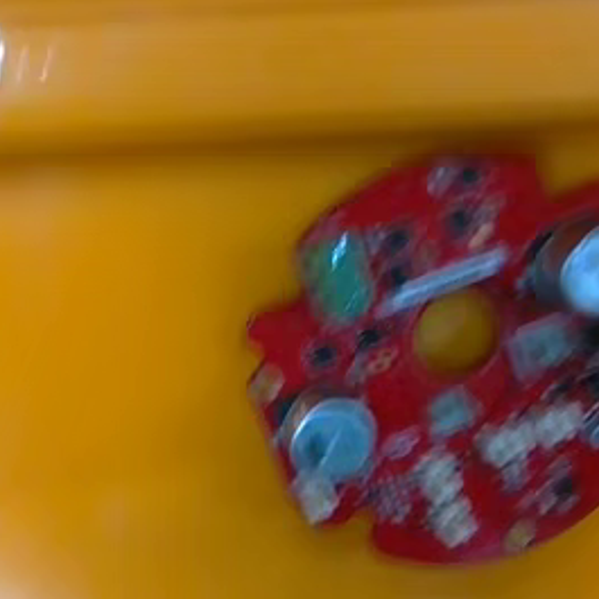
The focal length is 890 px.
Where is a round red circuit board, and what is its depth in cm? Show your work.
Position in the image: (543, 428)
Edges: (391, 171), (539, 541)
Size in the image = sqrt((539 - 391)^2 + (541 - 171)^2) = 399 px
Physical size ≈ 9.1 cm
Distance from the camera = focal length * physical size / size in the image = 890 * 9.1 / 399 = 20.3 cm
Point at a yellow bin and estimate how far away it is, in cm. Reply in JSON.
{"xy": [80, 514], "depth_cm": 20.8}
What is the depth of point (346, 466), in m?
0.180
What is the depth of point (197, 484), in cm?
20.7
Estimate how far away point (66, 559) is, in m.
0.213
